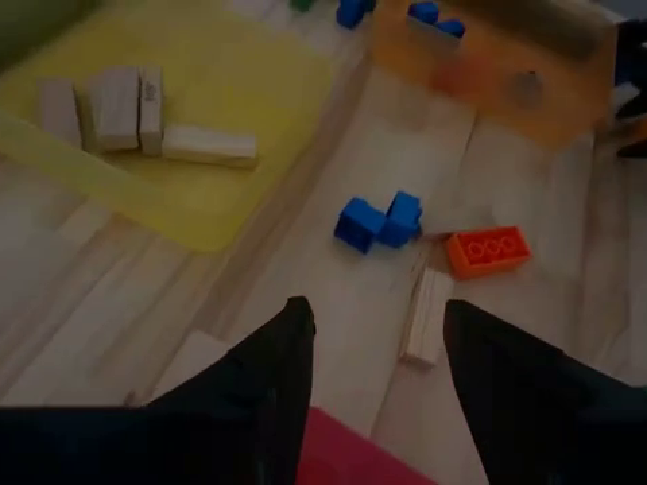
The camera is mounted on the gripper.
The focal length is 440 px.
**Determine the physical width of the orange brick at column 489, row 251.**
0.036 m

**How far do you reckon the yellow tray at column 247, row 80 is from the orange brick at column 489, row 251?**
0.266 m

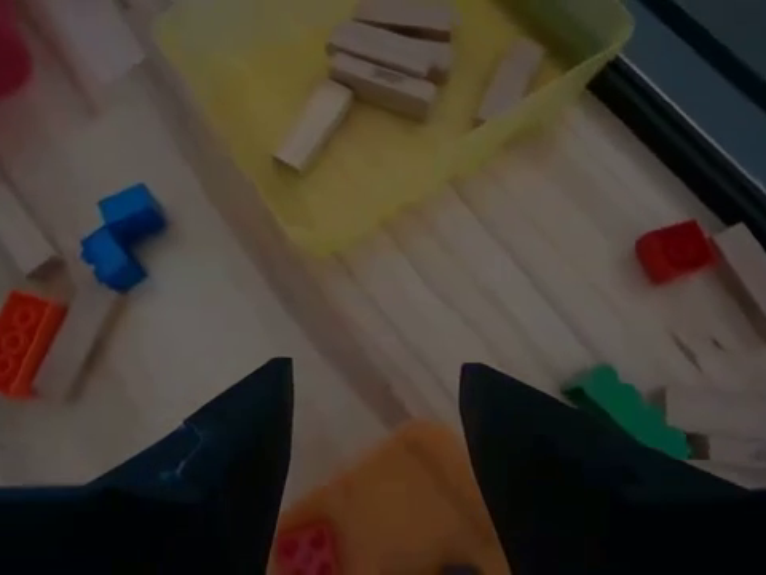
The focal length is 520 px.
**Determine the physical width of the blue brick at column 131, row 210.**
0.035 m

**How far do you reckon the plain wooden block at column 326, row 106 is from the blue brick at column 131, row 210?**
0.151 m

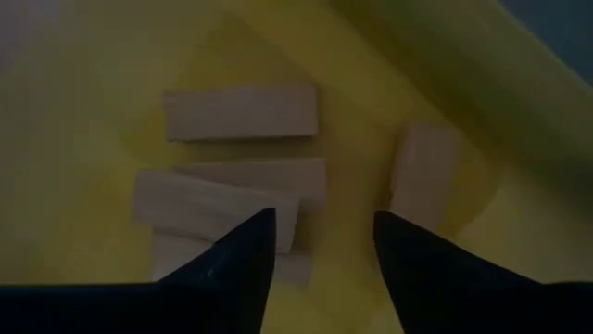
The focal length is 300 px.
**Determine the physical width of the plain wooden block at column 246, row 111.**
0.024 m

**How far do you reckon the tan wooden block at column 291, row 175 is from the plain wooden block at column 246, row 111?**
0.038 m

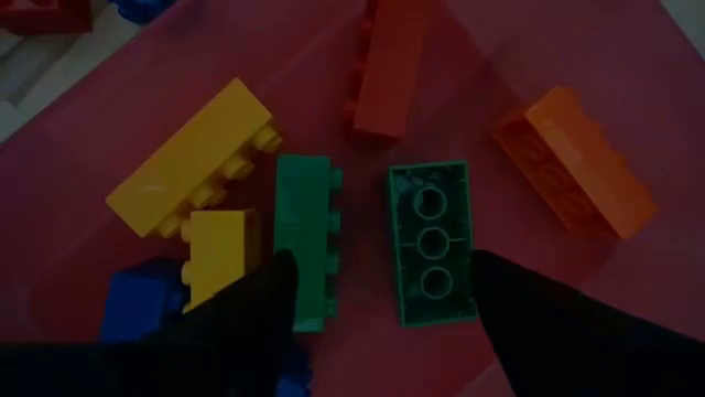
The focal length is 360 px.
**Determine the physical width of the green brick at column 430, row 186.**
0.031 m

